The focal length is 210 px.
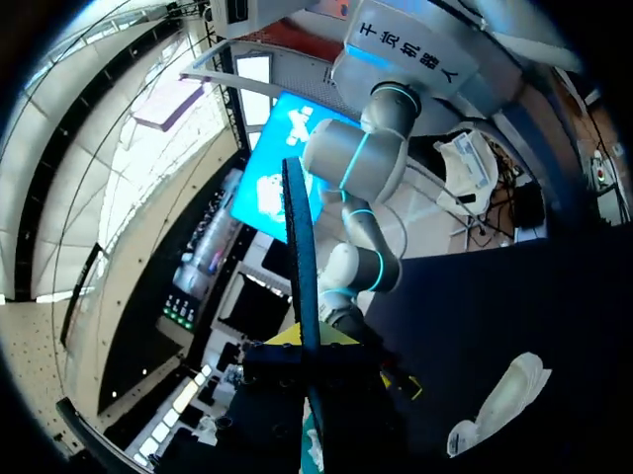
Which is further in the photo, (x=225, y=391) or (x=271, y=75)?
(x=225, y=391)

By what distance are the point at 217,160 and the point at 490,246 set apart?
20.976 ft

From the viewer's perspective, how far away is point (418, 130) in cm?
47.3

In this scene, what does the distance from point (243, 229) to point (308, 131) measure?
5397 millimetres

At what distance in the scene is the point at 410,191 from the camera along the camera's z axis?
121.37 inches

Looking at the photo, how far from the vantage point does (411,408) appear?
403mm

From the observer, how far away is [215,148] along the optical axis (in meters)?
5.09

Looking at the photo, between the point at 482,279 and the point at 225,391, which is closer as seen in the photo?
the point at 482,279

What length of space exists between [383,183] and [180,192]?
594.1 centimetres

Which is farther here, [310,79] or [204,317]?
[204,317]

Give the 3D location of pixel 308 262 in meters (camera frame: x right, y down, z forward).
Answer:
(-0.003, 0.008, 0.081)

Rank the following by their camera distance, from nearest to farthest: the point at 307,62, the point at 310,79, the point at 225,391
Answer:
1. the point at 307,62
2. the point at 310,79
3. the point at 225,391

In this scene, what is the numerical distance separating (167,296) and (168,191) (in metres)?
3.30

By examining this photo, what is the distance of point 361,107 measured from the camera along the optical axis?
0.50 meters

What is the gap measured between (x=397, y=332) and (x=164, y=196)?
5.98m

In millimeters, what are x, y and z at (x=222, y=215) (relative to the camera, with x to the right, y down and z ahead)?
(-2833, -801, 5941)

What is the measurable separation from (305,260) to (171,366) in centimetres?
818.0

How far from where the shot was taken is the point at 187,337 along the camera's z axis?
5.38 m

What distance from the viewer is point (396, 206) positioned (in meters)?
3.40

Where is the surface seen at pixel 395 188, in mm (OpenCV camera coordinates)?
(140, -94, 337)

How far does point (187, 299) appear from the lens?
5.50m

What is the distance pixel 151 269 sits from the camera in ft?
15.78

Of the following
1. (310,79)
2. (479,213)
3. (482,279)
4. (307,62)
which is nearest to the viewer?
(482,279)
